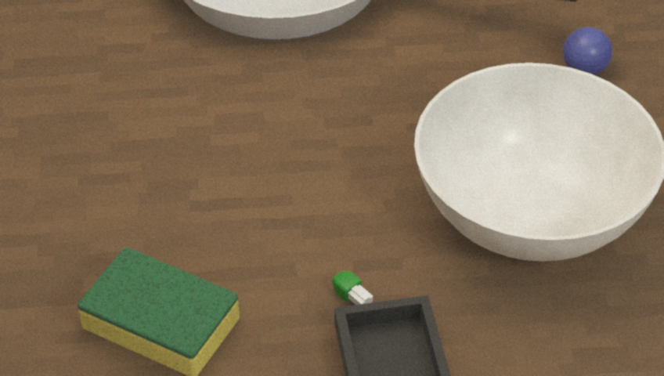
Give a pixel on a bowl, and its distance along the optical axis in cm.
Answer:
(539,160), 121.7 cm

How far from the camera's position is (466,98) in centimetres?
119.7

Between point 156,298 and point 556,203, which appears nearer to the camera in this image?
point 156,298

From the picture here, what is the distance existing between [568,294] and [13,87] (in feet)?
1.70

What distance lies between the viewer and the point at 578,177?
120.4 cm

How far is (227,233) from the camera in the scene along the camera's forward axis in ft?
3.85

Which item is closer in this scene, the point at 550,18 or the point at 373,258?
the point at 373,258

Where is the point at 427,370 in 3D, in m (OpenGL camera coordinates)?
(0.070, -0.133, -1.076)

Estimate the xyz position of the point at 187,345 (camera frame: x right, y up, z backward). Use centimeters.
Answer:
(-10.4, -11.4, -106.0)

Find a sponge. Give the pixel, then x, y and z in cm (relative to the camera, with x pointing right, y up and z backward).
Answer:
(159,311), at (-12.7, -9.1, -108.2)

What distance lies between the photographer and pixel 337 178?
121.5cm

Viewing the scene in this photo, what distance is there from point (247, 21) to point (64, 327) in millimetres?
342

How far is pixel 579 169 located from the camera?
1.21 m

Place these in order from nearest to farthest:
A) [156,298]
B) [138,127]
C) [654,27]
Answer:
1. [156,298]
2. [138,127]
3. [654,27]

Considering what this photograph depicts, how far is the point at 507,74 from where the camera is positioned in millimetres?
1201

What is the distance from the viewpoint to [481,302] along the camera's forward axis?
3.685 ft

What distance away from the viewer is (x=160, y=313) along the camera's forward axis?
1080 millimetres

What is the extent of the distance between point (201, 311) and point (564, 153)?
0.34 meters

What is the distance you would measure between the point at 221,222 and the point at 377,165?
141 millimetres
